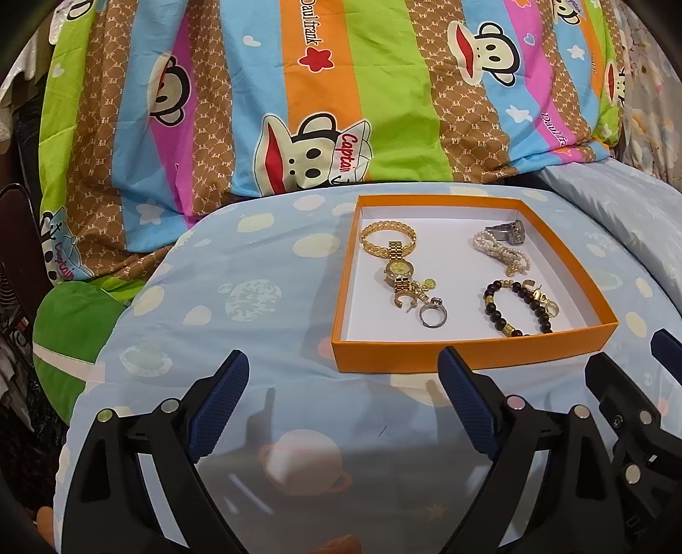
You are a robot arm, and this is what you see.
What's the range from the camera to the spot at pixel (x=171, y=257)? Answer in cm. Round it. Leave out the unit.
30
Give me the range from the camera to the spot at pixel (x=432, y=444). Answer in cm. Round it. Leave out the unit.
11
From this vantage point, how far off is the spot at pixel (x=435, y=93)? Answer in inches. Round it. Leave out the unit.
16
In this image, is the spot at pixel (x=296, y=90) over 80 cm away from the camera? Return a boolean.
False
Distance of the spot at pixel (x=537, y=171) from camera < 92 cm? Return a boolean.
True
